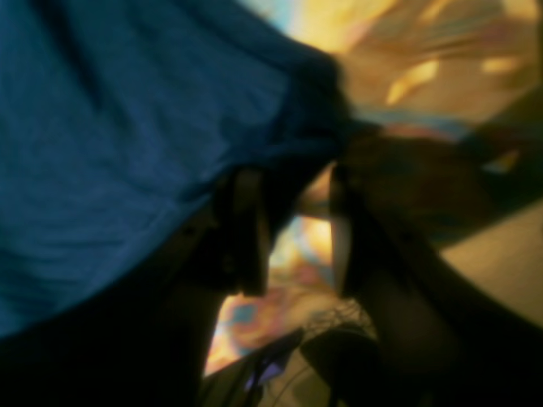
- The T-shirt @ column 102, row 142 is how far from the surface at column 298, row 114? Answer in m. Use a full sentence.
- The Euclidean distance from the surface at column 298, row 114 to the T-shirt @ column 102, row 142 measures 0.102 m.
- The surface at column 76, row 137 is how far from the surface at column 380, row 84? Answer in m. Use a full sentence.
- The Euclidean distance from the surface at column 380, row 84 to the surface at column 76, row 137 measures 0.149 m.
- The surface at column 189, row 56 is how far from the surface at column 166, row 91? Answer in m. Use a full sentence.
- The Euclidean distance from the surface at column 166, row 91 to the surface at column 189, row 56 measures 0.019 m.
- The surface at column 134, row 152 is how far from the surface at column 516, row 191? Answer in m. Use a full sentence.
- The Euclidean distance from the surface at column 516, row 191 to the surface at column 134, row 152 measures 0.165 m.
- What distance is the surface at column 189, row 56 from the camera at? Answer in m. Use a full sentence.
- The surface at column 189, row 56 sits 0.127 m from the camera.
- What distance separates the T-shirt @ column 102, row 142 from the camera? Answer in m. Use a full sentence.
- The photo places the T-shirt @ column 102, row 142 at a depth of 0.159 m.
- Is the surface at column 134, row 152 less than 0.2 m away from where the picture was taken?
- Yep
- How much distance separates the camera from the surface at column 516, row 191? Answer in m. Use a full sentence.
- Along the camera's viewing axis, the surface at column 516, row 191 is 0.111 m out.
